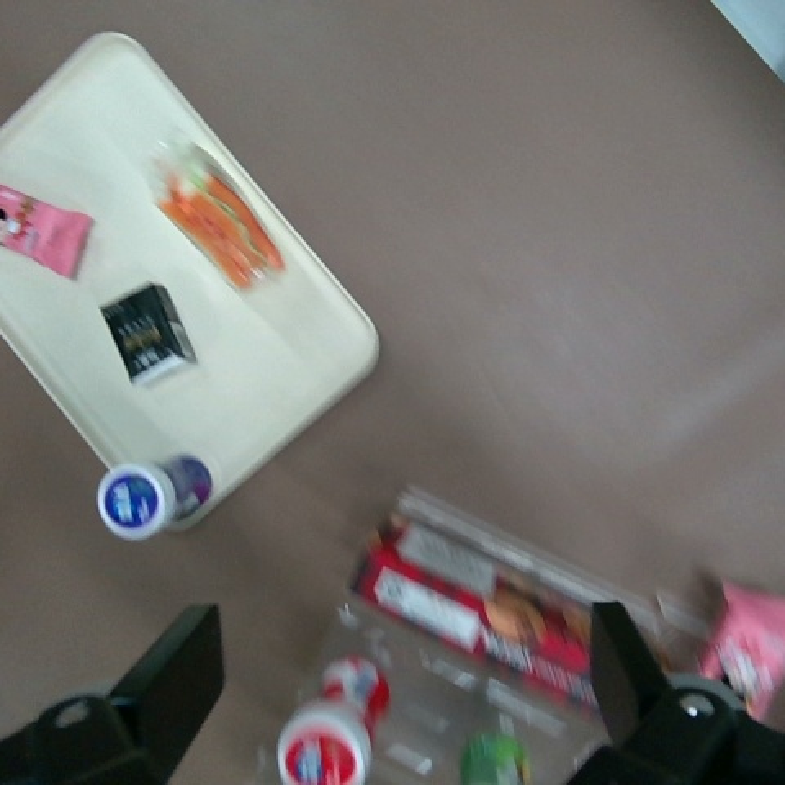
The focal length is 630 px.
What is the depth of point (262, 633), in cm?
55.9
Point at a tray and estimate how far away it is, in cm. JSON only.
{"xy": [257, 360], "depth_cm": 55.1}
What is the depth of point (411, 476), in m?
0.542
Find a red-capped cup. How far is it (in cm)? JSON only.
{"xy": [322, 756], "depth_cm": 37.9}
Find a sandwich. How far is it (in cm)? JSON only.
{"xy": [216, 221], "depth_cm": 55.1}
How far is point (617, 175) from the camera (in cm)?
51.9
